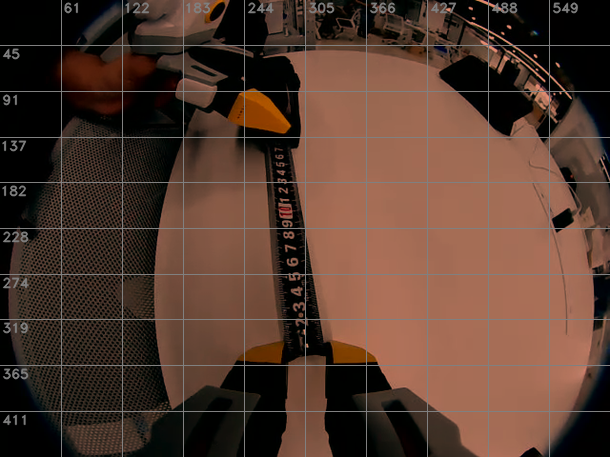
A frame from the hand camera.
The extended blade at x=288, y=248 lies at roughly 13 centimeters from the camera.
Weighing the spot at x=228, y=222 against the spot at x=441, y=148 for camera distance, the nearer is the spot at x=228, y=222.
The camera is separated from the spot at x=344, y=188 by 17 centimeters.
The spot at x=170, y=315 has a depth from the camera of 13 centimeters.
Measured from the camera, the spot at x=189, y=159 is 19 centimeters away.
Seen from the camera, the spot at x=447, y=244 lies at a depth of 15 centimeters.
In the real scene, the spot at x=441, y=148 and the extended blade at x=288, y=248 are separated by 22 centimeters, point to point.
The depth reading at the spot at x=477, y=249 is 15 centimeters.
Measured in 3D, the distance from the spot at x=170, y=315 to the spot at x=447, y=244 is 25 centimeters.
